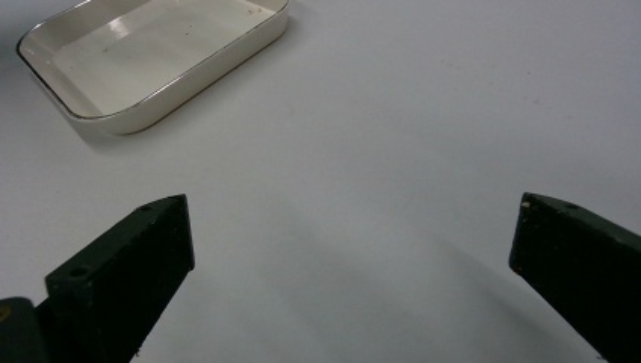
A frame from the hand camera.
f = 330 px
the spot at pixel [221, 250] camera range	129 millimeters.
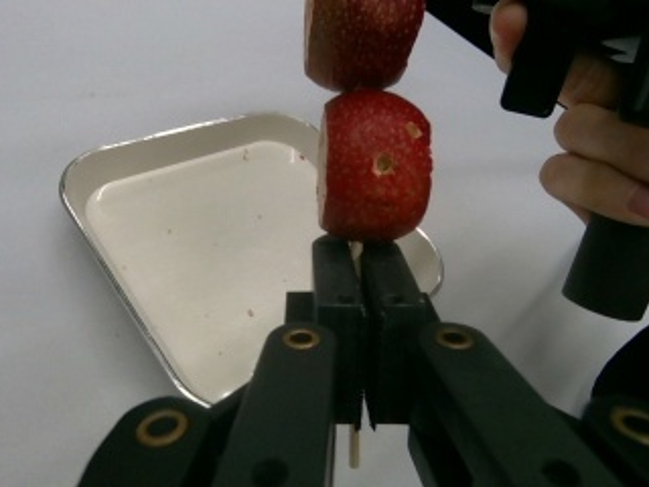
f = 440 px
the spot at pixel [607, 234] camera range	143 millimeters.
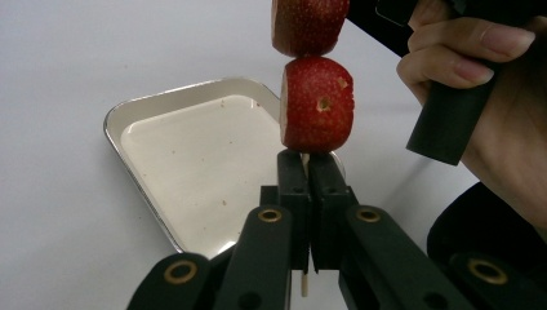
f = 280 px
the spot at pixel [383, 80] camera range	411 millimeters.
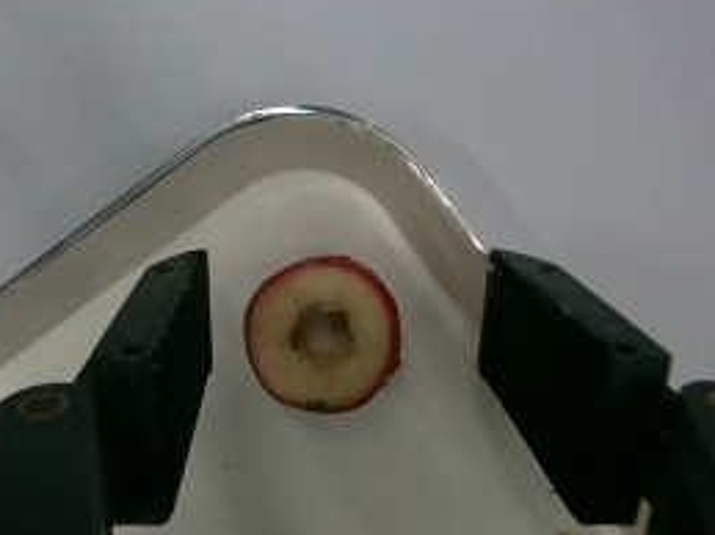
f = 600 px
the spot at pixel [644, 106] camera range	132 millimeters.
